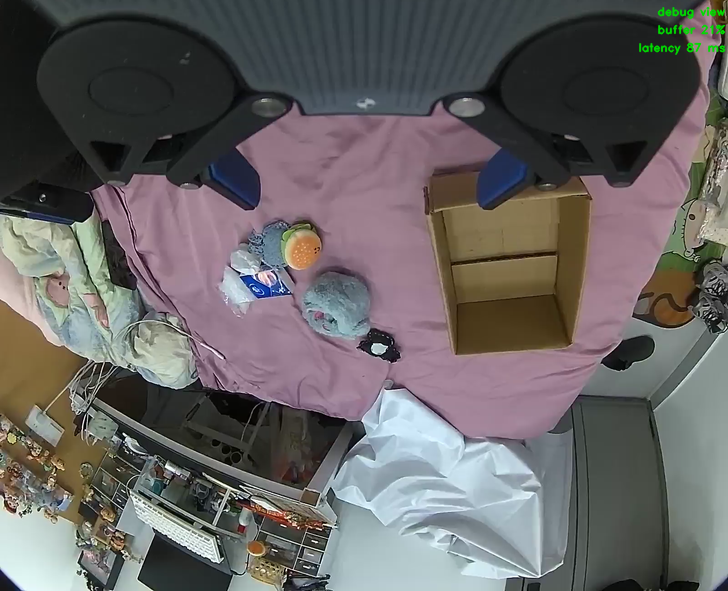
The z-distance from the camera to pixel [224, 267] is 51.8 centimetres.
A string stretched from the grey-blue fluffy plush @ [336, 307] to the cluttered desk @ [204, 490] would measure 96.7 centimetres.
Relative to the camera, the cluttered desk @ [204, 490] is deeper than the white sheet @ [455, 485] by 13.8 centimetres.
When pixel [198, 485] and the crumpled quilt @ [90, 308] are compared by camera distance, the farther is pixel [198, 485].
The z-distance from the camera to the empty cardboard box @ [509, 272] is 41.5 centimetres.
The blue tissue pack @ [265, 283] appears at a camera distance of 47.6 centimetres.
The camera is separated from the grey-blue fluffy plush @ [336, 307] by 42.9 centimetres.
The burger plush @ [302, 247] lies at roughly 41.2 centimetres from the camera.
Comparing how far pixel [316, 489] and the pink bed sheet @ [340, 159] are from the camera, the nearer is the pink bed sheet @ [340, 159].
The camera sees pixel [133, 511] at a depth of 81.2 centimetres.
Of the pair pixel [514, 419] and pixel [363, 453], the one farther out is pixel [363, 453].
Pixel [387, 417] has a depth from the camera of 67.7 centimetres.
